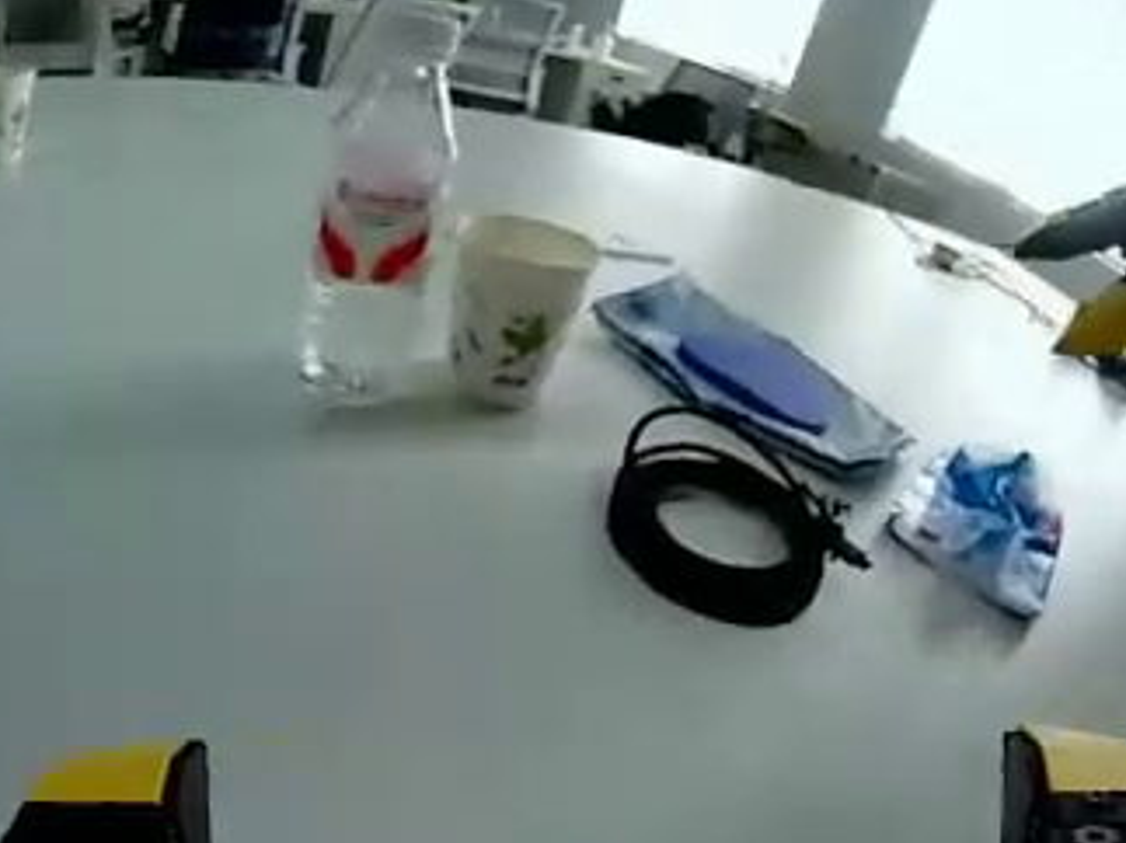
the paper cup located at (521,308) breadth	5.7 cm.
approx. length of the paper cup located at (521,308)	10.0 cm.
